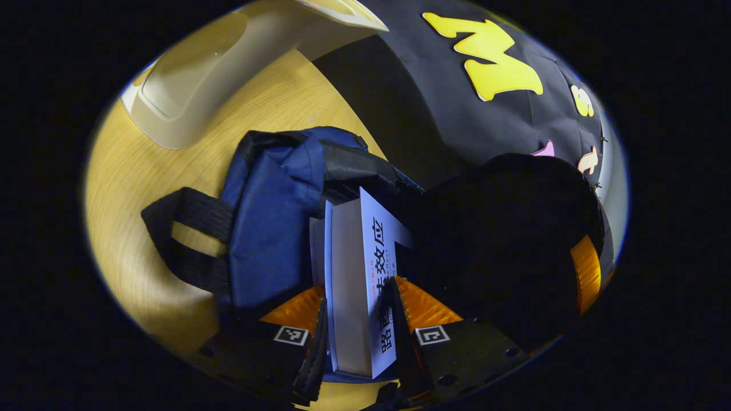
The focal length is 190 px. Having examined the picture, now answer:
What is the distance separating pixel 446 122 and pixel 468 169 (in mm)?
196

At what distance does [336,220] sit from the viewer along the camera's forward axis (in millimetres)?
135

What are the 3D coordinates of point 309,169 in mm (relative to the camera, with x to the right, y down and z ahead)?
(-46, -37, 145)

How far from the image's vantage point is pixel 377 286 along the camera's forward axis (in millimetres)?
117

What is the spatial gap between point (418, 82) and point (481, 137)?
24.6cm

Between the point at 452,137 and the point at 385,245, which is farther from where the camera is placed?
the point at 452,137

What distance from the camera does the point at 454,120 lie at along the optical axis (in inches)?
15.02

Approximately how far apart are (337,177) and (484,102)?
0.464 m

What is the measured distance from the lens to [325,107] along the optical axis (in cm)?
29.2

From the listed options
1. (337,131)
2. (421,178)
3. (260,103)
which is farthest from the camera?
(421,178)

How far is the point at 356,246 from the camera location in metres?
0.119

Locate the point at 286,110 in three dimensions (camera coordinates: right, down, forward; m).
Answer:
(-0.106, -0.151, 0.196)

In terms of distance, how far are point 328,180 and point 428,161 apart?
0.427m

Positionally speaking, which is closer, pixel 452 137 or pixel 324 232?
pixel 324 232

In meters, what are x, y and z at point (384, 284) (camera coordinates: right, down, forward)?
(0.015, 0.066, 0.126)

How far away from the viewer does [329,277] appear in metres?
0.117

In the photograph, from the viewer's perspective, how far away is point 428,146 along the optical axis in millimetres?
468

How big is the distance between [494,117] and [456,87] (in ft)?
0.492

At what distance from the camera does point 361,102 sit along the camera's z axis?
387 mm

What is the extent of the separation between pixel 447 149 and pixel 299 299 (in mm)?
526

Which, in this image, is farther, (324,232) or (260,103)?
(260,103)

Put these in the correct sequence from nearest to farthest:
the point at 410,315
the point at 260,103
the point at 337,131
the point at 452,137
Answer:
the point at 410,315 < the point at 260,103 < the point at 337,131 < the point at 452,137

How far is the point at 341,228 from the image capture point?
13.0 centimetres
